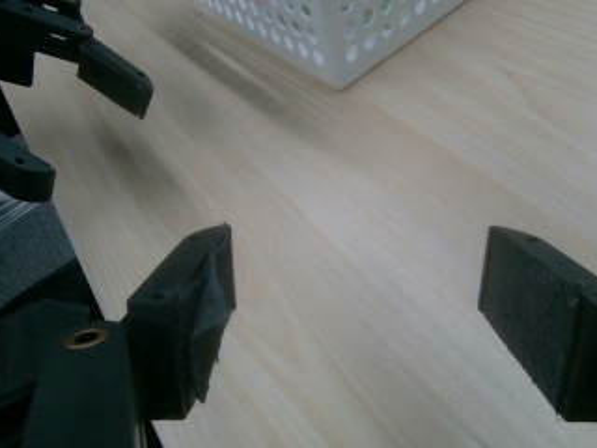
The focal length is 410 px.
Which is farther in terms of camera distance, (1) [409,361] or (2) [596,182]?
(2) [596,182]

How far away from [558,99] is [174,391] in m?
0.238

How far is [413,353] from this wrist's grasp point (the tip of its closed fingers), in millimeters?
74

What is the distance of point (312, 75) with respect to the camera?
0.267 metres

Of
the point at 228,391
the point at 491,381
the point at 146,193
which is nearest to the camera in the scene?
the point at 491,381

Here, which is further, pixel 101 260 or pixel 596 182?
pixel 101 260

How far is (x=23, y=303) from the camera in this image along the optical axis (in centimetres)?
44.2

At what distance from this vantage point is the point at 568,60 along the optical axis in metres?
0.227

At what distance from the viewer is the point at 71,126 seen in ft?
1.005

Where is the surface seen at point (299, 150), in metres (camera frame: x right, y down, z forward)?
(0.001, -0.043, 0.238)

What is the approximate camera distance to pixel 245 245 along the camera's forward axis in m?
0.210

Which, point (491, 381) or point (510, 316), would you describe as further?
point (491, 381)

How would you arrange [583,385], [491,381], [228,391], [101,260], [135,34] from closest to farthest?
1. [583,385]
2. [491,381]
3. [228,391]
4. [101,260]
5. [135,34]

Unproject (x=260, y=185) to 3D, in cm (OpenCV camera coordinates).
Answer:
(-2.1, -2.1, 23.0)

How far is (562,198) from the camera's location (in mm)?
181

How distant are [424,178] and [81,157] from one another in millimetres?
226

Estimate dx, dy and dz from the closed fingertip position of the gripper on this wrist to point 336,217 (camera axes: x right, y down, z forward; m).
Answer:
(0.005, -0.010, 0.094)

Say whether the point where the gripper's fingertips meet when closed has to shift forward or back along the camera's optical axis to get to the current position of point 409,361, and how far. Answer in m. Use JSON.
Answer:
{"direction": "forward", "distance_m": 0.047}

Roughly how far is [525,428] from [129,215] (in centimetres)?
21.9

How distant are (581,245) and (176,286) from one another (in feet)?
0.565

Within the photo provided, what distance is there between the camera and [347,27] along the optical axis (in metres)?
0.226

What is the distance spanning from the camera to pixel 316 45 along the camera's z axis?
0.237 m

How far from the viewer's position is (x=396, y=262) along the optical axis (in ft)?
0.604

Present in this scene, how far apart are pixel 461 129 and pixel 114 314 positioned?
0.205 meters

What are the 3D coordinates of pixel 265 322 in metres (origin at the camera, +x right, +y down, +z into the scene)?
(-0.015, 0.044, 0.184)

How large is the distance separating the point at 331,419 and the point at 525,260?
4.17 inches

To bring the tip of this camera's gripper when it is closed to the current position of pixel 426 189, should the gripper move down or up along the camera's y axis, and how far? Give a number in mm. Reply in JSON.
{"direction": "up", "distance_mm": 24}
